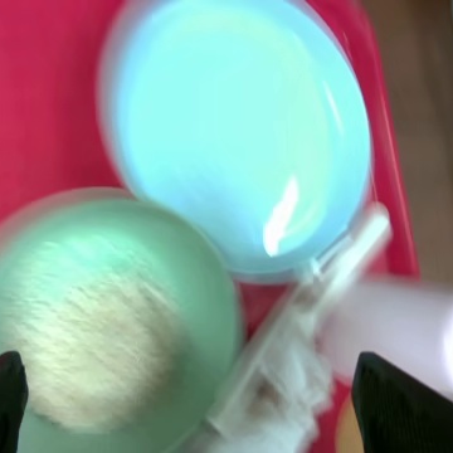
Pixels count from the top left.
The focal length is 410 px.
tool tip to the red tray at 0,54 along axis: 15.3 centimeters
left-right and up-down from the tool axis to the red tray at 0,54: 9.8 centimeters left and 6.0 centimeters up
